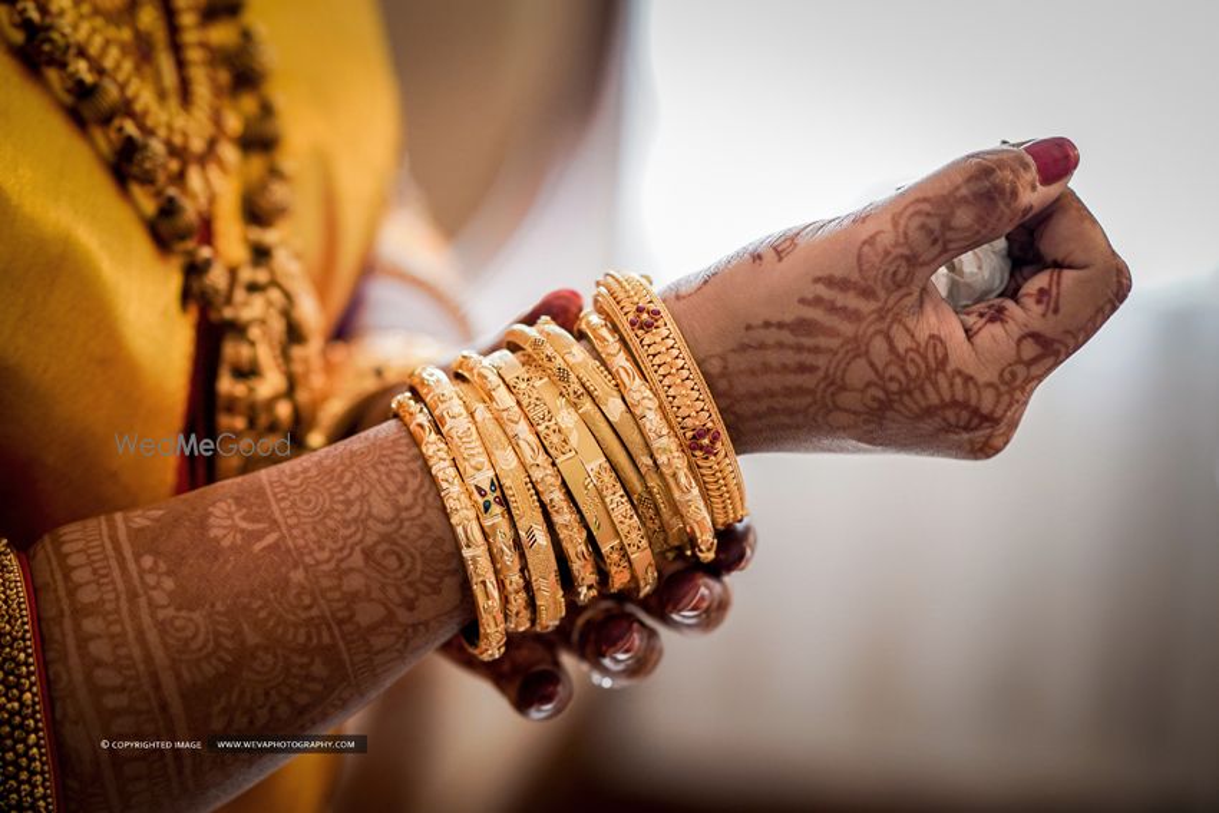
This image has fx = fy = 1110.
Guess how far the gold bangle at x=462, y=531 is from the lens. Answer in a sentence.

From the viewpoint of this photo, the gold bangle at x=462, y=531 is 24.8 centimetres away.

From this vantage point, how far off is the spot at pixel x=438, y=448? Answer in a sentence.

The distance from the camera to the spot at pixel x=438, y=448 is 25.5 centimetres.

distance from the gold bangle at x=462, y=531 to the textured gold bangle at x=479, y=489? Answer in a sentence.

A string stretched from the gold bangle at x=462, y=531 to the textured gold bangle at x=479, y=489 would measure 1.0 centimetres.

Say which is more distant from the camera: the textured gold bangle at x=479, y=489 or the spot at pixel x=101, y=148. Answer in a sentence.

In this photo, of the textured gold bangle at x=479, y=489 and the spot at pixel x=101, y=148, the more distant one is the spot at pixel x=101, y=148.

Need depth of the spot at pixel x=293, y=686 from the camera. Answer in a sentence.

The camera is separated from the spot at pixel x=293, y=686 by 24.4 centimetres.

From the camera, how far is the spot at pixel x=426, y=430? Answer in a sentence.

From the lens, the spot at pixel x=426, y=430 is about 25.7 centimetres away.

